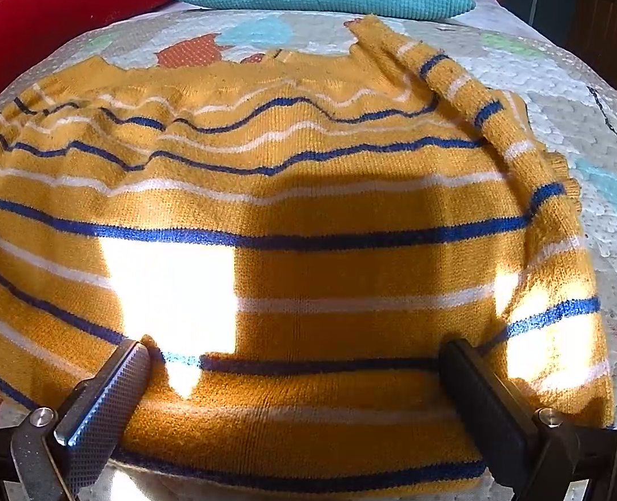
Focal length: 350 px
Please tell me the depth of the sweater at 266,213 as seen from the camera. Answer in centimetres. Roughly is fine. -> 12 centimeters.
Can you tell if the point at 375,404 is more than 5 centimeters away from the camera? Write 1 for yes and 0 for no. -> 1
Distance, the sweater at 266,213 to the point at 535,423? Answer in centimetres. Roughly is fine. -> 10 centimeters.
For the point at 339,398 and the point at 76,239, whose distance to the camera is larger? -> The point at 76,239.
How far is the point at 535,423 from me, looking through this camera? Answer in centimetres. Roughly is fine. -> 6 centimeters.
In this image, is the point at 515,211 over 9 centimeters away from the camera? Write 1 for yes and 0 for no. -> 1
Tell me the distance between the camera and the point at 60,239. Answer in centimetres. Roughly is fine. -> 12 centimeters.
